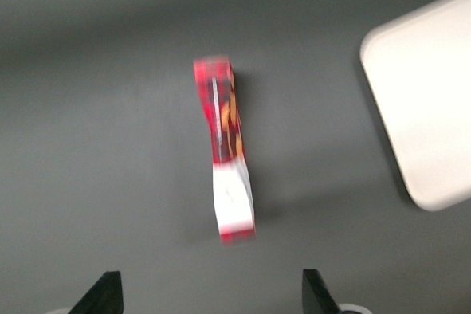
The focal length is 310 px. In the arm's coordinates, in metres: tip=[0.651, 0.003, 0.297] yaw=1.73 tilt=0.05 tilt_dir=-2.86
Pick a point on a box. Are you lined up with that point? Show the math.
Box: pixel (229, 149)
Going straight down, the gripper lands at: (222, 198)
Gap right in the image ≈ 0.010 m
Gap up in the image ≈ 0.055 m
Image right, in the arm's axes = (cos(yaw), sin(yaw)) = (cos(1.73), sin(1.73)) = (-0.159, 0.987)
Image up, in the arm's axes = (-sin(yaw), cos(yaw)) = (-0.987, -0.159)
Move = gap right × image right + gap up × image up = 0.010 × (-0.159, 0.987) + 0.055 × (-0.987, -0.159) = (-0.056, 0.001) m
Target = tip + move = (0.651, 0.003) + (-0.056, 0.001) = (0.595, 0.004) m
Distance to move = √((-0.056)² + 0.001²) = 0.056 m
Lined up (within 0.02 m)? 0.056 ≥ 0.02, so no
